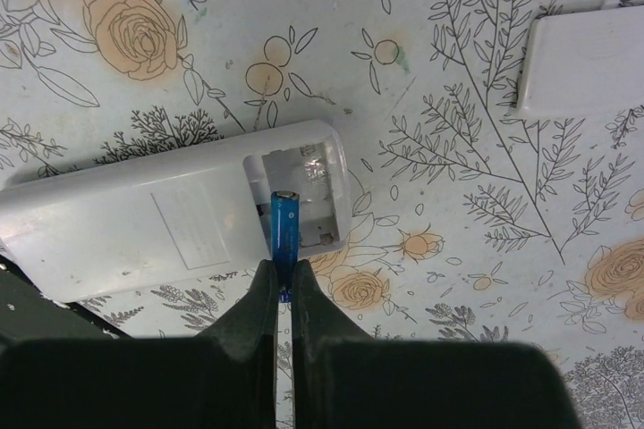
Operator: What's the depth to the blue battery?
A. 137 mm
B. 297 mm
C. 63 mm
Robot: A. 137 mm
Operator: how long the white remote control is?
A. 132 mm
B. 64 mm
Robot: A. 132 mm
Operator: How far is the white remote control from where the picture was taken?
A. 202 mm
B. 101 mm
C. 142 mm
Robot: C. 142 mm
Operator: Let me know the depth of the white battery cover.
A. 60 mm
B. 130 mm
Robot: B. 130 mm
